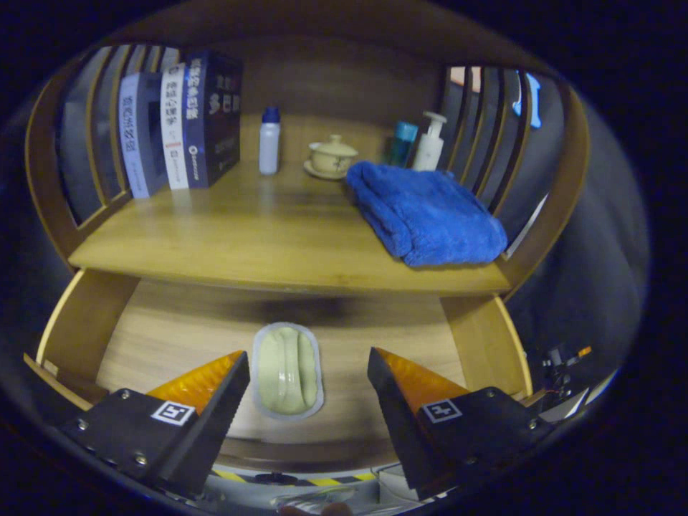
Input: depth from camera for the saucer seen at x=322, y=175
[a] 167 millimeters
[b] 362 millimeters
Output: b
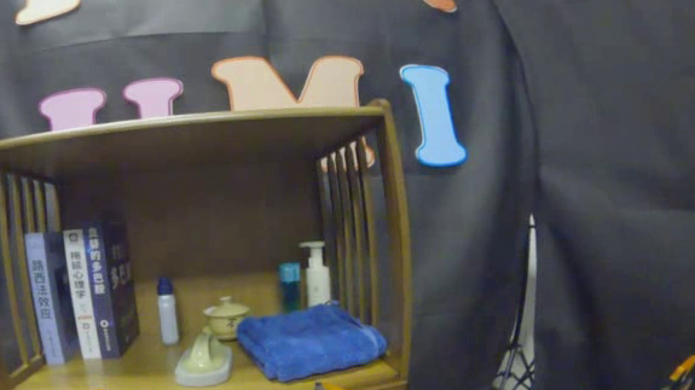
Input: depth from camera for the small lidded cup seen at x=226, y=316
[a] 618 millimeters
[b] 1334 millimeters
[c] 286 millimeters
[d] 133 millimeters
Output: a
